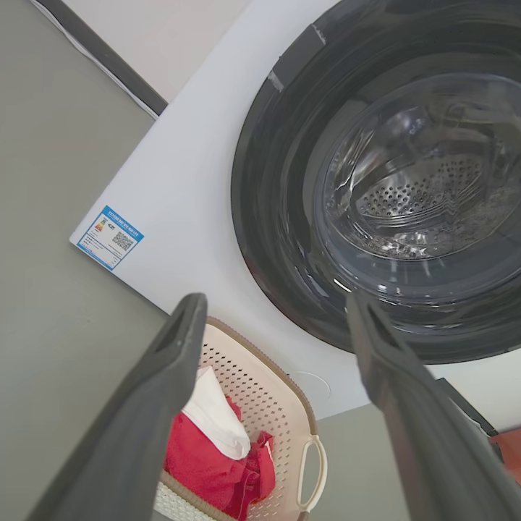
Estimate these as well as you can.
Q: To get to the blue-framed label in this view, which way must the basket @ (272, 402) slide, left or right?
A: left
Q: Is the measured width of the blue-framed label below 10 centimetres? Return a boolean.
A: True
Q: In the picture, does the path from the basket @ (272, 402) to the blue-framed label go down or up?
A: up
